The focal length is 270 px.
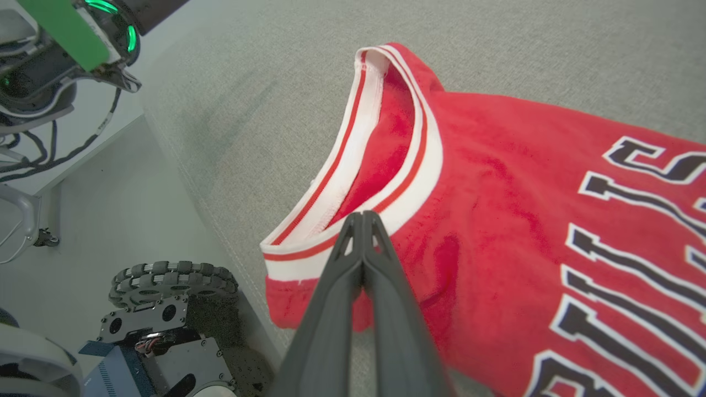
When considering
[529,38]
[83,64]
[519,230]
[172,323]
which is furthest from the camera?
[172,323]

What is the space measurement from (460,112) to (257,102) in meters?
0.20

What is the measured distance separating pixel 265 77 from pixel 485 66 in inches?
8.54

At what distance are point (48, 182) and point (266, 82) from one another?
1246mm

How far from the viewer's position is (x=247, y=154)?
252 mm

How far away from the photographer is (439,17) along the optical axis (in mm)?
257

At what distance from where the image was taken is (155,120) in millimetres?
360

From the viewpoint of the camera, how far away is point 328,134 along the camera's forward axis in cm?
22.3

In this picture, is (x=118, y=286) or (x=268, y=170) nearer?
(x=268, y=170)

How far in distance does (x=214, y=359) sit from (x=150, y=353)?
4.56 inches

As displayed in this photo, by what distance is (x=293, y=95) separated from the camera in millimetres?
262

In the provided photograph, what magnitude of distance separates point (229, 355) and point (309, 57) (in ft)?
1.37

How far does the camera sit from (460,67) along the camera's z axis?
21.5 cm

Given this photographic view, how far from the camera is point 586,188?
12.4cm

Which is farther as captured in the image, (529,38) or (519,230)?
(529,38)

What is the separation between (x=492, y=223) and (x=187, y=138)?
0.32 m

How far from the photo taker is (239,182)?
0.24 metres

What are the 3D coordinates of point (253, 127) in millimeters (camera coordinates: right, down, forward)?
(-97, -69, 263)

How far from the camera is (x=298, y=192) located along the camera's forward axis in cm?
21.0

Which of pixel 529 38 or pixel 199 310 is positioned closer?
pixel 529 38

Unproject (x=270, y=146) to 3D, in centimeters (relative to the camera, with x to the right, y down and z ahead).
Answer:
(-7.4, -4.6, 24.3)

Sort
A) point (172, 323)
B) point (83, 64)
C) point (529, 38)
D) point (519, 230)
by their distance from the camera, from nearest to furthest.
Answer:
1. point (519, 230)
2. point (83, 64)
3. point (529, 38)
4. point (172, 323)

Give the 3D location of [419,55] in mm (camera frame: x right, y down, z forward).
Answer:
(57, -123, 234)
